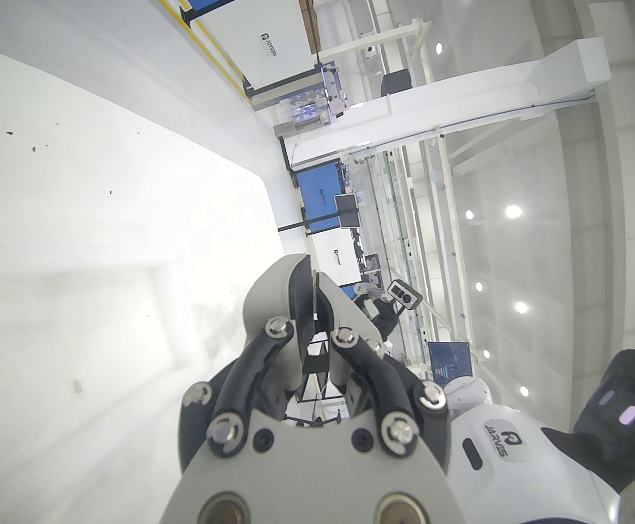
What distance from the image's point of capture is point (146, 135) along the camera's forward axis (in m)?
0.323

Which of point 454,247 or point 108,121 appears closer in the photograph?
point 108,121

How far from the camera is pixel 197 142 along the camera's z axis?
1.861m

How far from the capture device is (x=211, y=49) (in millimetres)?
2325

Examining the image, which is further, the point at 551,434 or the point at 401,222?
the point at 401,222

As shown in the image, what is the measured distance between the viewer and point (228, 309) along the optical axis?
441 millimetres

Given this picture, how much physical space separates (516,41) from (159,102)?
5.087 m

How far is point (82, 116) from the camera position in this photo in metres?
0.230

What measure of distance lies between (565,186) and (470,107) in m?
1.855

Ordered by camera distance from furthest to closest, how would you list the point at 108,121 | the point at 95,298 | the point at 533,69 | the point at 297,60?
1. the point at 533,69
2. the point at 297,60
3. the point at 108,121
4. the point at 95,298

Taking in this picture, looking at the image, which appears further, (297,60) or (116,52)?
(297,60)

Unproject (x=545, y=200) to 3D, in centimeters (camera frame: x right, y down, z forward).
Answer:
(371.5, -113.4, 352.9)

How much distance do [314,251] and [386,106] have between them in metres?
2.755

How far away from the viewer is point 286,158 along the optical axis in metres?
4.322

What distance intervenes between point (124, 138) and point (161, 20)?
7.821 ft

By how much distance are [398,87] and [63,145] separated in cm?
487.8

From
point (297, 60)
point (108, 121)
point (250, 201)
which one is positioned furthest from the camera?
point (297, 60)

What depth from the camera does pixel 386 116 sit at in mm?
3787

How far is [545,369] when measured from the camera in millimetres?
4074

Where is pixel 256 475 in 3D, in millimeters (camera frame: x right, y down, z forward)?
(-13, 46, 51)

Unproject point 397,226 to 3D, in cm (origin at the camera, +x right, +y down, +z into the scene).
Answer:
(198.8, -104.4, 552.1)

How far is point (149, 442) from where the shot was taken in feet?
0.760

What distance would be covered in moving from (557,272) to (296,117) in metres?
5.018
